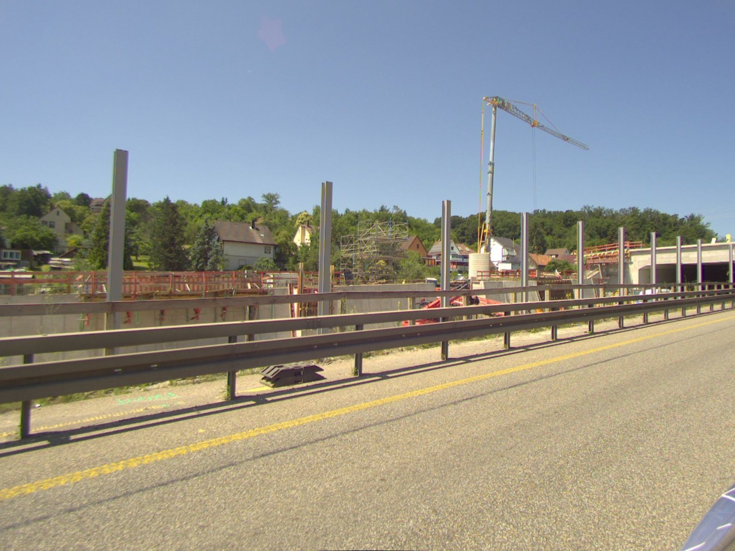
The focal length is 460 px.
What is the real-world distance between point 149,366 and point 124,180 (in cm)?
2194

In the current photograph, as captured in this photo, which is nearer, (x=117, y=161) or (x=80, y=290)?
(x=117, y=161)

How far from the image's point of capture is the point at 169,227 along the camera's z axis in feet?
177

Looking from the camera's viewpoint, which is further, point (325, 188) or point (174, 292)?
point (174, 292)

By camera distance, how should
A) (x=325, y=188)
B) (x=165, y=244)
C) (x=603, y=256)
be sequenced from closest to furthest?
(x=325, y=188) < (x=165, y=244) < (x=603, y=256)

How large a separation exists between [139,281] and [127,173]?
21151 mm

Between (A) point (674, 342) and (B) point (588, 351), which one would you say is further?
(A) point (674, 342)

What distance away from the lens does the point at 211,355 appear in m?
30.5

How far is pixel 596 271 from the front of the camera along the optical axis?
7096 centimetres

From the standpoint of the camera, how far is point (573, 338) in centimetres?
1072

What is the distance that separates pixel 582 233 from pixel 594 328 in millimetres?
11406

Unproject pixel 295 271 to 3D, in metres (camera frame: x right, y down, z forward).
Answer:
(-5.86, -0.33, 37.12)

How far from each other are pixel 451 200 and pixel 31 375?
23702 millimetres

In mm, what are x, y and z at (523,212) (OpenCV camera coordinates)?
(6452, -2509, 18735)

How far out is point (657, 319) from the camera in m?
15.2

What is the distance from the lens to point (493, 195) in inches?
2802

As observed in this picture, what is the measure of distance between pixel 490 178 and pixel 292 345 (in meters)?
48.4

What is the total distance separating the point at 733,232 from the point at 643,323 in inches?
2619

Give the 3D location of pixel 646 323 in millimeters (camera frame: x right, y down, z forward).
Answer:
(8662, 1414, 14124)

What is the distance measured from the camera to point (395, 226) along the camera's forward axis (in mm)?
56238

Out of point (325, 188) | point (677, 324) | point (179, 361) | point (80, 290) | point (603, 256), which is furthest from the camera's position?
point (603, 256)

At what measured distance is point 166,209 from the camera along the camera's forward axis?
54646 millimetres

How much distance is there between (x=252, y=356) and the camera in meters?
32.3
